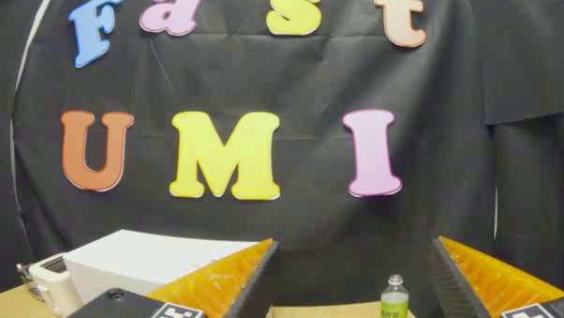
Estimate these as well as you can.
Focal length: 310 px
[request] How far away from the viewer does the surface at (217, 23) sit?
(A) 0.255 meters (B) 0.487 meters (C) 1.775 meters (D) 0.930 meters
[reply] (D)
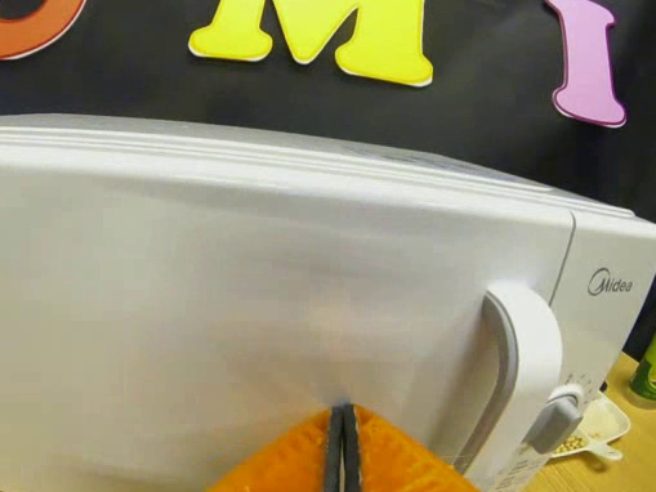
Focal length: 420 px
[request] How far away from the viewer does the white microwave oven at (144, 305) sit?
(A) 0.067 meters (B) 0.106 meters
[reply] (B)
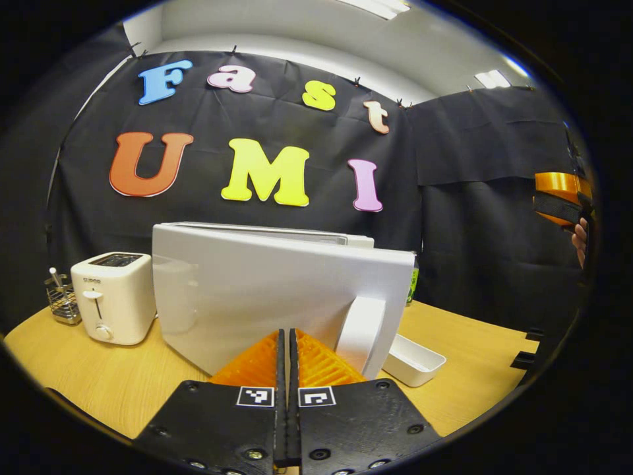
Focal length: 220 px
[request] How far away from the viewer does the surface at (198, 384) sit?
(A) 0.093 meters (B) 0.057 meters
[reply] (B)
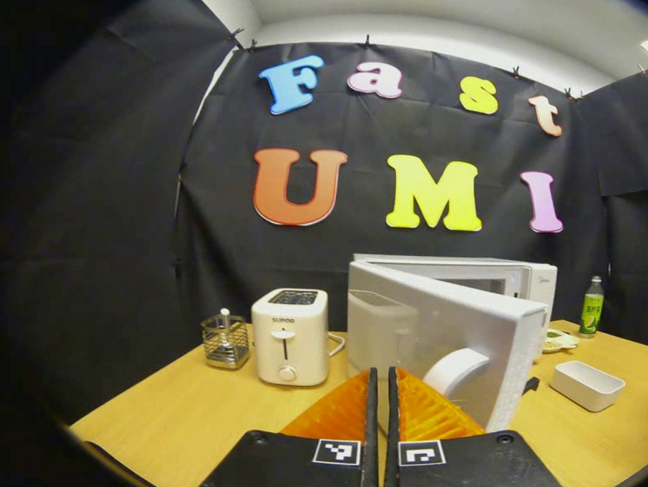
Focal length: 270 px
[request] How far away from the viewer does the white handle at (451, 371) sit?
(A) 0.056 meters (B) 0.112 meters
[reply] (B)
